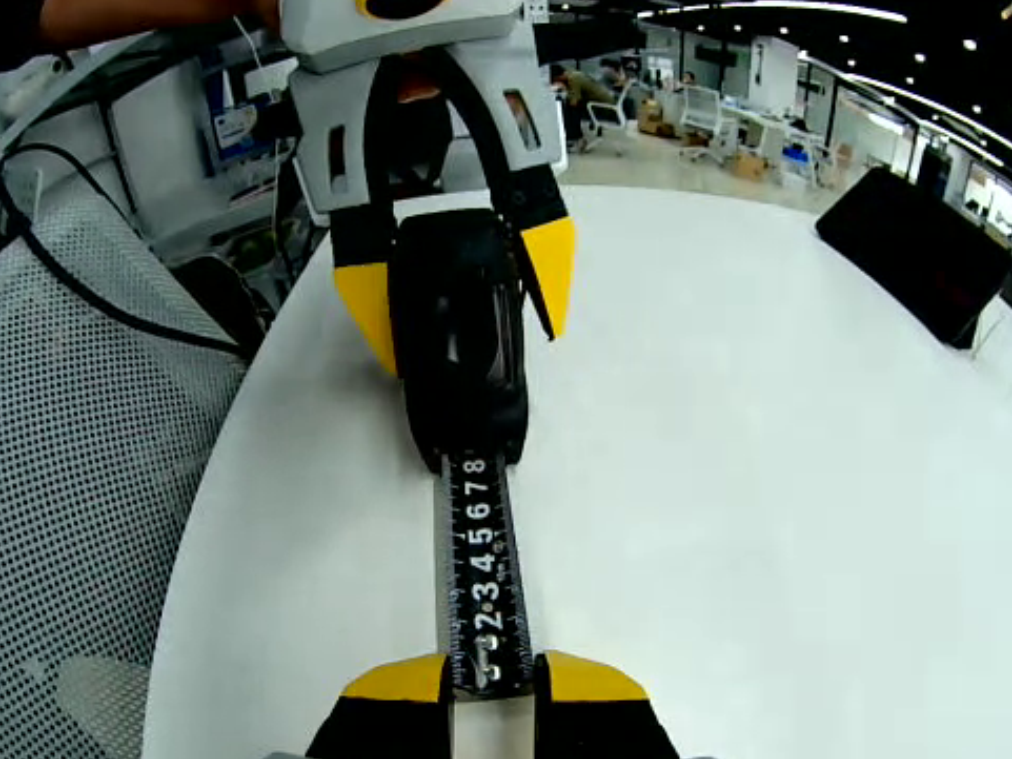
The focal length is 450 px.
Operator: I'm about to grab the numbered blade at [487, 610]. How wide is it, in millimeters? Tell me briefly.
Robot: Probably around 23 millimetres.
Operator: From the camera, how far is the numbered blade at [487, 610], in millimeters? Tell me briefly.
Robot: About 126 millimetres from the camera.
